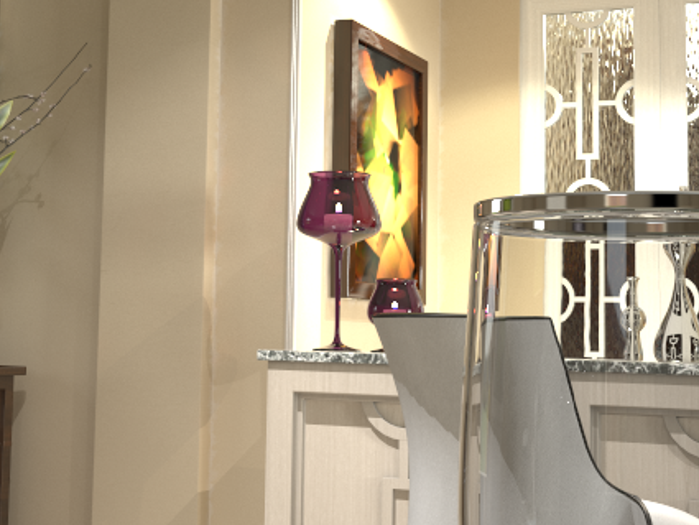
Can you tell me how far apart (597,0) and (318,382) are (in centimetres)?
189

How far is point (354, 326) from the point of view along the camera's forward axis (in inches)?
148

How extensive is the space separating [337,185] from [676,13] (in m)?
1.55

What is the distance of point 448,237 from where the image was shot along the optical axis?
14.5ft

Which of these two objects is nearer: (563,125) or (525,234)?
(525,234)

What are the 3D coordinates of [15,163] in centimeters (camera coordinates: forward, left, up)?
(371, 86, 25)

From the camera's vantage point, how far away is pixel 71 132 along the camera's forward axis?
3650 millimetres

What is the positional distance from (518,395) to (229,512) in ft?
8.26

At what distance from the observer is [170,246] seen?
11.3 feet

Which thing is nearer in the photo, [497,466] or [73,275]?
[497,466]

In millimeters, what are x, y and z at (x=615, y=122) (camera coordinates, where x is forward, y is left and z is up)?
(4262, -758, 403)

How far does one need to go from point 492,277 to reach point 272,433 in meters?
1.94

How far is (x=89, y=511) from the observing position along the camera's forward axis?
3565mm

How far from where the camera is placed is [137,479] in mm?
3457

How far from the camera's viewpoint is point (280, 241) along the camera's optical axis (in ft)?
11.2

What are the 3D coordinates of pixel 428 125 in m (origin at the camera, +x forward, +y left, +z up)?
(4.34, -0.23, 0.40)

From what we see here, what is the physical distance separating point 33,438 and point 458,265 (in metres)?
1.41

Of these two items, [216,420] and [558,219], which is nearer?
[558,219]

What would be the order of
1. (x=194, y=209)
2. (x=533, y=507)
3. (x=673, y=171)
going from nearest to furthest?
(x=533, y=507), (x=194, y=209), (x=673, y=171)

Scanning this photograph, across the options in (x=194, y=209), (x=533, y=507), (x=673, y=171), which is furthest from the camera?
(x=673, y=171)

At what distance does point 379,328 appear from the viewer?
2263mm

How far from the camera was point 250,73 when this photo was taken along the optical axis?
11.4 ft

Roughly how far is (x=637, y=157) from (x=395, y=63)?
78 cm
